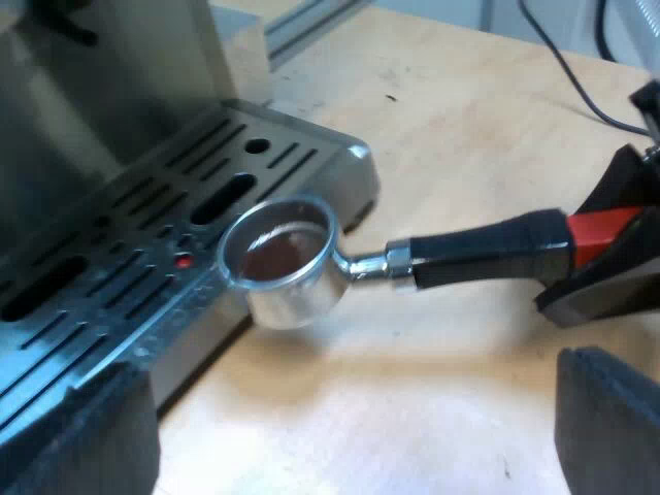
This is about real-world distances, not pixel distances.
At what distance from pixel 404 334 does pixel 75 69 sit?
0.251m

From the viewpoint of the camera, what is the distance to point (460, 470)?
322 mm

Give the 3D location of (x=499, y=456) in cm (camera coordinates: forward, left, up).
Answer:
(32.7, -8.4, -10.0)

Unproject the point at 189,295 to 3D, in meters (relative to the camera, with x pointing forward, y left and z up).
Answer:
(0.344, 0.082, -0.018)

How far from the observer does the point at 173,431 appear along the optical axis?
34.7 centimetres

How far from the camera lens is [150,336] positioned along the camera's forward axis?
1.067 ft

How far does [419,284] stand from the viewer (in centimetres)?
29.2

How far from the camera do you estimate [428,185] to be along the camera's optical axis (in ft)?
1.607

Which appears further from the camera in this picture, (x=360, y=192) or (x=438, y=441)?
(x=360, y=192)

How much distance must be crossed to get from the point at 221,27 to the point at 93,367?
0.326 m

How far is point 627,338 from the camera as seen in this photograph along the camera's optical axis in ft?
1.232

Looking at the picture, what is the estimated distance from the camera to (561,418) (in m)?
0.118

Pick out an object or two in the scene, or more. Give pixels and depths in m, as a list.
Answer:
- desk (463,125): 0.546 m

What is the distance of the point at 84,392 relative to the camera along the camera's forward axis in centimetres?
10.1

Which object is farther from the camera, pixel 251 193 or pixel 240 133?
pixel 240 133

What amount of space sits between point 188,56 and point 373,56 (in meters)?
0.257

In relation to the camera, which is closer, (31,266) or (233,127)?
(31,266)

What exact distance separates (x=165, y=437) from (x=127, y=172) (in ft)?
0.599
